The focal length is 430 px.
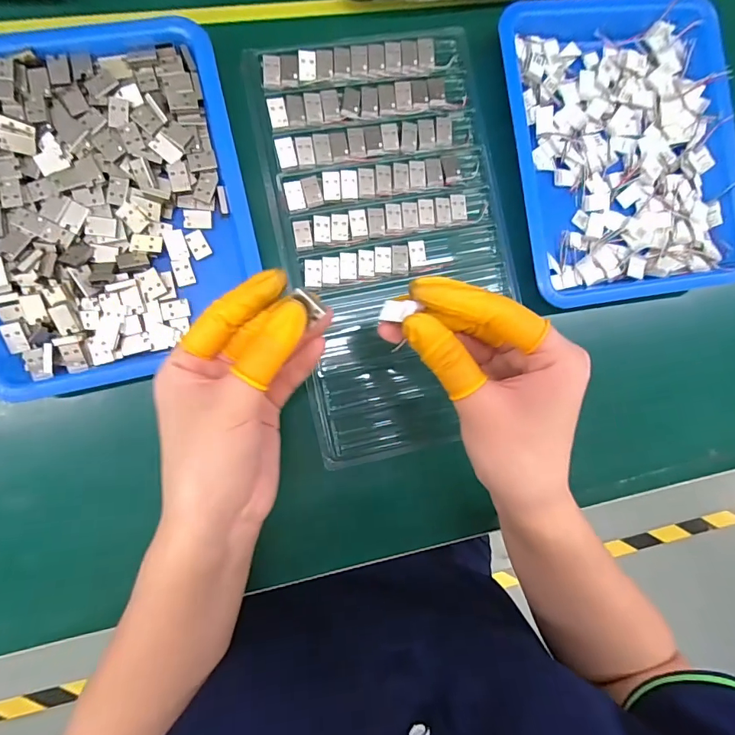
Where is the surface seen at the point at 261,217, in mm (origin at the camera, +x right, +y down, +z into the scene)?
(-74, -105, 302)

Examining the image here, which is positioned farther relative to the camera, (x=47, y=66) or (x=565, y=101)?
(x=565, y=101)

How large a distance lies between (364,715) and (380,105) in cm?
36.7

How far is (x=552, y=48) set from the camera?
1.052 feet

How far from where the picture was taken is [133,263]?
0.27 meters

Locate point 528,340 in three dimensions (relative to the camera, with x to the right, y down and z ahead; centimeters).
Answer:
(7.4, -1.3, 20.0)

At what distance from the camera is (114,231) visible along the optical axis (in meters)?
0.28

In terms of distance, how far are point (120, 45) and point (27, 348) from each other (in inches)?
7.78

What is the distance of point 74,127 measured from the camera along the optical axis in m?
0.27

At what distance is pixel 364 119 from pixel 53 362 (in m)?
0.26

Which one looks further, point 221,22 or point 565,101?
point 565,101

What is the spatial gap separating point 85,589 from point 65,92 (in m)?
0.33

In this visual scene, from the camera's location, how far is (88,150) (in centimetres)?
27.0

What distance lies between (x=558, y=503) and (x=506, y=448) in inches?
1.70

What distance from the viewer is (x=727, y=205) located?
326mm

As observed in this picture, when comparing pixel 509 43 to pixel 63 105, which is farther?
pixel 509 43

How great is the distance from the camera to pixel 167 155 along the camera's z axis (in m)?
0.28

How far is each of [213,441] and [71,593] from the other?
209 millimetres

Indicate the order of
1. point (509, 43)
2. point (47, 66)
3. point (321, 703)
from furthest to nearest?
point (509, 43)
point (47, 66)
point (321, 703)

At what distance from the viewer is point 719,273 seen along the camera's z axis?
32.2 cm

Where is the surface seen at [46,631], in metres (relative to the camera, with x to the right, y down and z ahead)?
(-0.214, 0.176, 0.288)

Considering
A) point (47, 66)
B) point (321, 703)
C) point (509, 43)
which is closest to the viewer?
point (321, 703)

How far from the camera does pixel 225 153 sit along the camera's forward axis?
0.907 feet
